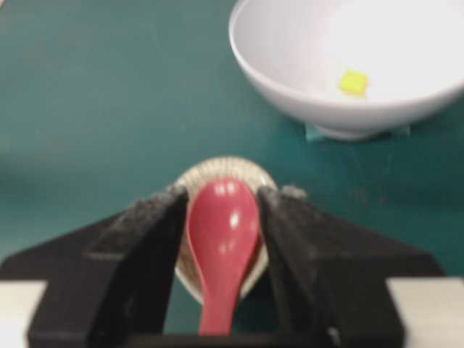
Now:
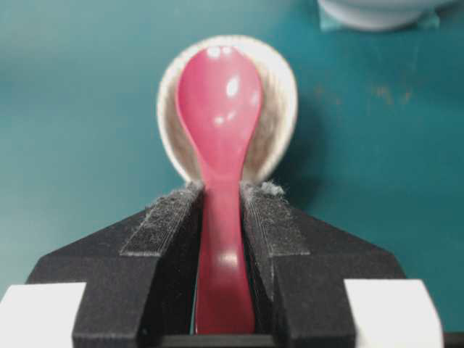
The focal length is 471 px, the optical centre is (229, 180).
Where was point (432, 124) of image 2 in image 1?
[404, 225]
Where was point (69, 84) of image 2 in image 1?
[91, 197]
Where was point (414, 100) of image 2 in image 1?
[388, 203]
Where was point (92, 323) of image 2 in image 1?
on the gripper
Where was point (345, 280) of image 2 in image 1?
on the gripper
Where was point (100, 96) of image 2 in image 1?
[117, 208]
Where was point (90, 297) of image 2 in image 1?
on the gripper
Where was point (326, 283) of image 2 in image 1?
on the gripper
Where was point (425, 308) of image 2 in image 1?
on the gripper
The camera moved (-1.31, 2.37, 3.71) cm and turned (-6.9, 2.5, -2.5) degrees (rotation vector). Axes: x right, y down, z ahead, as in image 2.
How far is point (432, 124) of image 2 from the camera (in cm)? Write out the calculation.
Same point in image 1: (404, 225)
Lens distortion: small
With the camera's turn undone = (404, 225) rotated by (6.9, -2.5, 2.5) degrees = (379, 175)
Parallax in x = 379 − 432 = -53 px
Pixels from centre = 379 − 229 = 150 px
Depth = (focal length × move right − pixels from centre × move ahead) / parallax = (471 × (-1.31) − 150 × 3.71) / (-53) = (-617.01 − 556.5) / (-53) = -1173.51 / (-53) = 22.1 cm
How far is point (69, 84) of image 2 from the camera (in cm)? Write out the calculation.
Same point in image 1: (91, 197)
Lens distortion: small
With the camera's turn undone = (91, 197) rotated by (6.9, -2.5, 2.5) degrees = (68, 133)
Parallax in y = 133 − 84 = 49 px
Pixels from centre = 133 − 180 = -47 px
Depth = (focal length × move down − pixels from centre × move ahead) / parallax = (471 × 2.37 − (-47) × 3.71) / 49 = (1116.27 − (-174.37)) / 49 = 1290.64 / 49 = 26.3 cm
